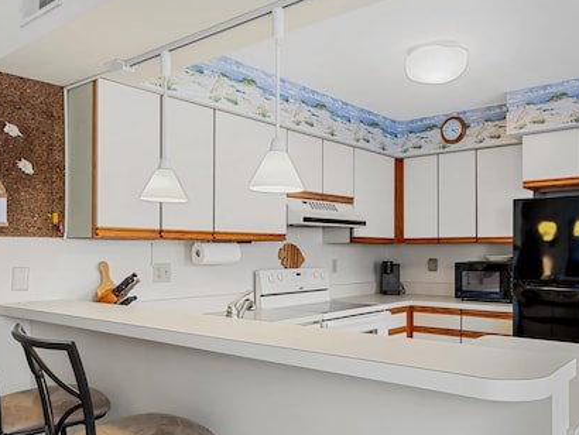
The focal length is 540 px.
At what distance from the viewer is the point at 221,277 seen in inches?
139

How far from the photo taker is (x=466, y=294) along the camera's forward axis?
405 cm

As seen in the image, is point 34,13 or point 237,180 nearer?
point 34,13

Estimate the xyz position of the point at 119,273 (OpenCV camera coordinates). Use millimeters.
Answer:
(-900, 302, 2989)

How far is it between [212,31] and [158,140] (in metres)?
1.02

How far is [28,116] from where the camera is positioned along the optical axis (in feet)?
8.73

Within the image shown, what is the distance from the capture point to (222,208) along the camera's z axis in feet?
10.3

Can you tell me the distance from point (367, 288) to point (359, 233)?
2.61 feet

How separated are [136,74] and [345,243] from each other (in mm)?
2278

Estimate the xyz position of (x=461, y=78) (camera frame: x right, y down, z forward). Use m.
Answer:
(1.10, -0.89, 3.37)

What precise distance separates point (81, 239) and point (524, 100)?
9.55ft

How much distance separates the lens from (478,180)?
4078 mm

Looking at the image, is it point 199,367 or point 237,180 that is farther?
point 237,180

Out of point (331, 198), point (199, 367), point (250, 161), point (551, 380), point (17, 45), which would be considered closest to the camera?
point (551, 380)

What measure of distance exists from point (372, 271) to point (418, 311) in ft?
2.67

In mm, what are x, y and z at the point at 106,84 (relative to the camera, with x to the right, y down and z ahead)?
(-844, -620, 2645)

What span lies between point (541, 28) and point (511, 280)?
67.2 inches

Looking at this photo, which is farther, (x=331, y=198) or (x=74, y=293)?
(x=331, y=198)

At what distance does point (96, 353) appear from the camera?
2343mm

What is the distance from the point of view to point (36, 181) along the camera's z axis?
267 centimetres

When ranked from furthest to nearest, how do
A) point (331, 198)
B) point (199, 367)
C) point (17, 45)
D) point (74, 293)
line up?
point (331, 198) > point (74, 293) > point (17, 45) > point (199, 367)

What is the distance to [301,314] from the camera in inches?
134

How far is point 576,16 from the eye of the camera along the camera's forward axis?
2.45 meters
